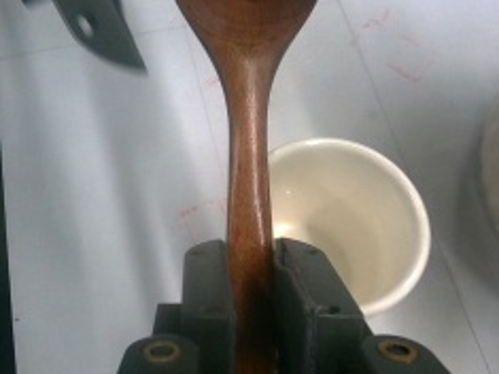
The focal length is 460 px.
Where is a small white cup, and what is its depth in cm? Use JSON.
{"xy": [349, 207], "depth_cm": 18.0}
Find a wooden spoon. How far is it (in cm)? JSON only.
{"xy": [245, 28], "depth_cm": 9.3}
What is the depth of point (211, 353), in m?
0.074
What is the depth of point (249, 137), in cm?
9.6
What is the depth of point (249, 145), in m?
0.096
